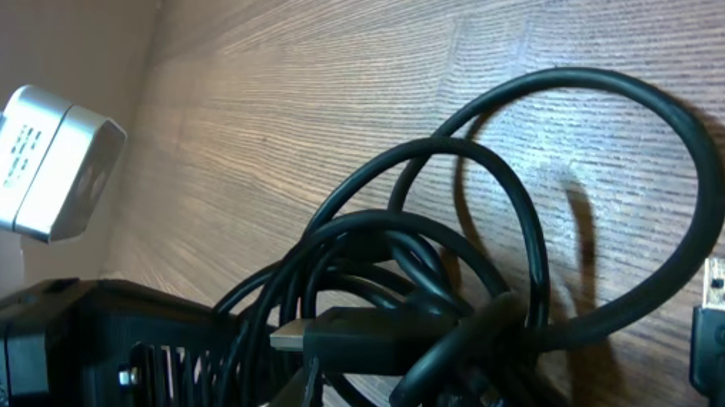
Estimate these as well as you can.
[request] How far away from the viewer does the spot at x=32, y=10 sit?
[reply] roughly 59.9 cm
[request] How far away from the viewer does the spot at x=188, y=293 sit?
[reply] roughly 39.6 cm
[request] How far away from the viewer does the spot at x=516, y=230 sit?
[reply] roughly 15.6 cm
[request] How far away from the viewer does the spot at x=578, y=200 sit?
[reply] roughly 14.1 cm
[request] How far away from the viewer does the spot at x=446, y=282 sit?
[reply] roughly 14.6 cm
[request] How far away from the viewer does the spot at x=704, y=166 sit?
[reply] roughly 10.9 cm
